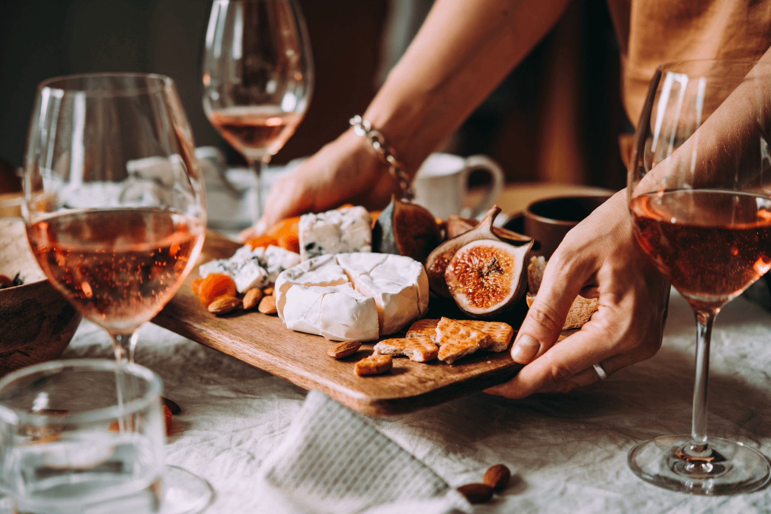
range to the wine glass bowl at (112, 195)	20 in.
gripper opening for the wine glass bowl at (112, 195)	3 in.
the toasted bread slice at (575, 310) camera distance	24 in.
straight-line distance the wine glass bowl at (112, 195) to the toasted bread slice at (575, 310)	11 in.
